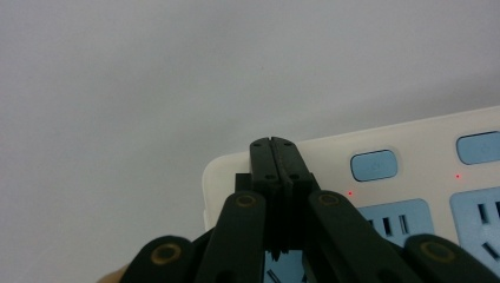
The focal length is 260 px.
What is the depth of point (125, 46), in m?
0.16
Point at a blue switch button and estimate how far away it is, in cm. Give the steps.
Pixel: (374, 165)
Edge pixels: (351, 169), (397, 162)
Apparent size = sqrt((397 - 351)^2 + (169 - 162)^2) = 47 px
Physical size ≈ 1.8 cm
Depth = focal length * physical size / apparent size = 260 * 1.8 / 47 = 10.0 cm
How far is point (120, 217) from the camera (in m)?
0.15
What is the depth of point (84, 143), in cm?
15.6
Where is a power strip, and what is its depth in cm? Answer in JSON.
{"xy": [422, 162], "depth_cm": 10.3}
